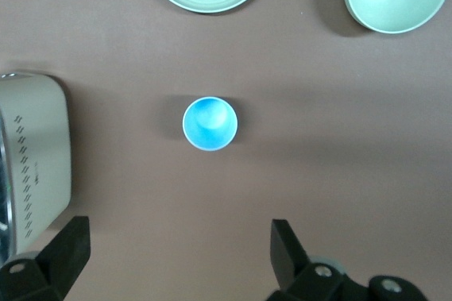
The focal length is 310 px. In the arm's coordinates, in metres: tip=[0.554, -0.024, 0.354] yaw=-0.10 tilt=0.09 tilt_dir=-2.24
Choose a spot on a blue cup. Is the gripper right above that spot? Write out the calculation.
Blue cup: at (209, 123)
Where the gripper would land: (204, 121)
Error right in the picture ≈ 0.007 m
Error up in the picture ≈ -0.003 m
Picture right, in the arm's axes = (cos(yaw), sin(yaw)) = (cos(-0.10), sin(-0.10)) = (0.995, -0.100)
Picture up, in the arm's axes = (-sin(yaw), cos(yaw)) = (0.100, 0.995)
Move = error right · picture right + error up · picture up = 0.007 · (0.995, -0.100) + (-0.003) · (0.100, 0.995) = (0.007, -0.004) m
Goal = tip + move = (0.554, -0.024) + (0.007, -0.004) = (0.561, -0.028) m
Length of the move = √(0.007² + (-0.004)²) = 0.008 m
Lined up (within 0.02 m)? 0.008 < 0.02, so yes
